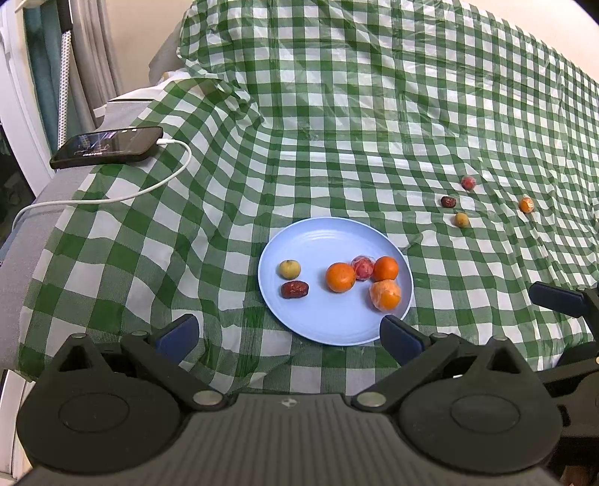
From the viewpoint of this photo, the point at [300, 23] is 19 in away.
The scene depth at the point at [249, 15] is 18 in.
The scene depth at the point at [412, 144] is 23 in.
Of the point at [119, 310] and the point at [377, 252], the lower depth value goes to the point at [119, 310].
Depth comparison of the point at [136, 99] and the point at [67, 120]: the farther is the point at [67, 120].
The 3D distance between the point at [67, 120] and the point at [136, 99] comes to 15 in.
